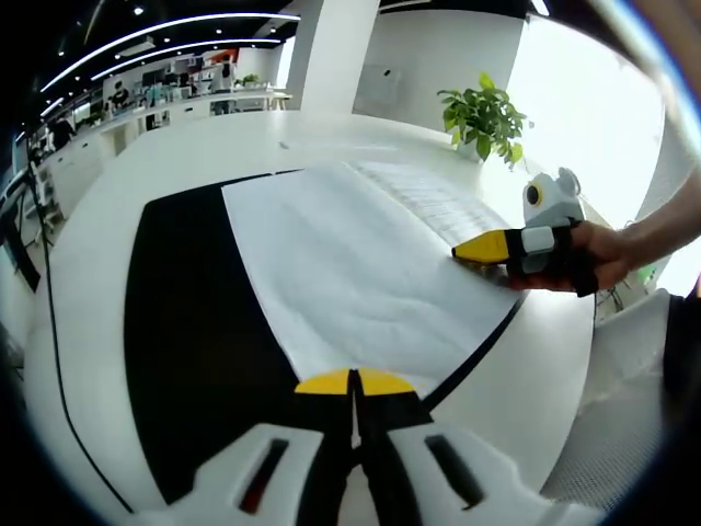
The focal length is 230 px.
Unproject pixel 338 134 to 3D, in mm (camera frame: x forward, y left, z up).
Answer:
(547, 39, 343)

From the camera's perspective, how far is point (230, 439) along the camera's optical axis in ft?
0.257

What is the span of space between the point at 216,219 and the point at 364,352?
186 mm

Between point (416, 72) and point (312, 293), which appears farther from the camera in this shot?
point (416, 72)

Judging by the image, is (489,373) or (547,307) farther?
(547,307)

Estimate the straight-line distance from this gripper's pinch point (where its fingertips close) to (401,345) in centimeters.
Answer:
3.7

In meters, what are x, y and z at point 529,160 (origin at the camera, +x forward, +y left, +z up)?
(1.635, -1.755, 1.022)

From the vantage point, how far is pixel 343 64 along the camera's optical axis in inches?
78.74

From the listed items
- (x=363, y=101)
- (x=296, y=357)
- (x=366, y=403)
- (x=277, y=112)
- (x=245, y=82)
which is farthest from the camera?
(x=245, y=82)

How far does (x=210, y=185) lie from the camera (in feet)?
0.807

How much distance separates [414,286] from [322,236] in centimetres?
9.1

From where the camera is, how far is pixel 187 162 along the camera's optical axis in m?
0.295

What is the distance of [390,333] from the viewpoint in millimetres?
145

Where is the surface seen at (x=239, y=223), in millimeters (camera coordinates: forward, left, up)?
(200, 109, 38)

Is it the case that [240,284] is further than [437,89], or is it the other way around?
[437,89]

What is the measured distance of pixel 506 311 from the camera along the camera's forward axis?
0.175 m

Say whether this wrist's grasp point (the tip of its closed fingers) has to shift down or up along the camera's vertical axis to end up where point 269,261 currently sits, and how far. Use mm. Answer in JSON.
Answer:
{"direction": "up", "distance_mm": 60}

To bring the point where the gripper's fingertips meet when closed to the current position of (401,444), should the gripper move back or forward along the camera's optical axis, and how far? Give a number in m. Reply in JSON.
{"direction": "back", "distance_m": 0.067}

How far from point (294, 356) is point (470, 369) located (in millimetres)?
119

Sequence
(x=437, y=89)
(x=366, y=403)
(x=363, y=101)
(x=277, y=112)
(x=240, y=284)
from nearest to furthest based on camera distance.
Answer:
(x=366, y=403) < (x=240, y=284) < (x=277, y=112) < (x=437, y=89) < (x=363, y=101)

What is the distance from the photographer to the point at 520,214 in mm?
423

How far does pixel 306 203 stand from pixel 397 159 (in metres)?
0.303

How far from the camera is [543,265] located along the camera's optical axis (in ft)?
0.550

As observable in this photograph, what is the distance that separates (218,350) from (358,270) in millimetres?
118

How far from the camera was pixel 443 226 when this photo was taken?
0.830 feet

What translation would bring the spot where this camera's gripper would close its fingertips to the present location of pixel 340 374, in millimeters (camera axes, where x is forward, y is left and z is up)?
(-17, 10, 7)

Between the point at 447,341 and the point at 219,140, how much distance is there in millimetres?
547
